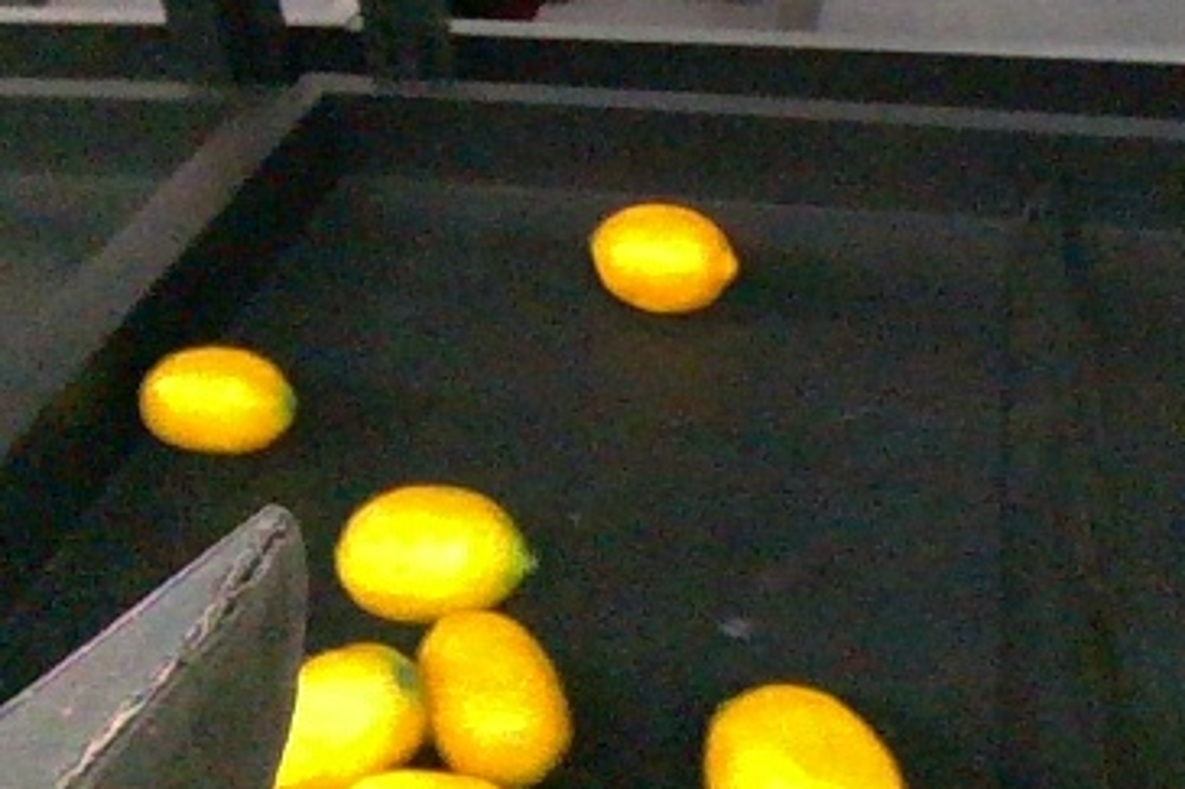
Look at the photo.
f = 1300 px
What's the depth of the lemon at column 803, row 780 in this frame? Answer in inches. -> 18.8 in
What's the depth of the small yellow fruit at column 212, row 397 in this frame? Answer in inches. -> 27.2 in
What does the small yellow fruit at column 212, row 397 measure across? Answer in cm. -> 7.9 cm
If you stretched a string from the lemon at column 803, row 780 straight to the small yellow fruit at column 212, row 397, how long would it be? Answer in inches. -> 15.4 in
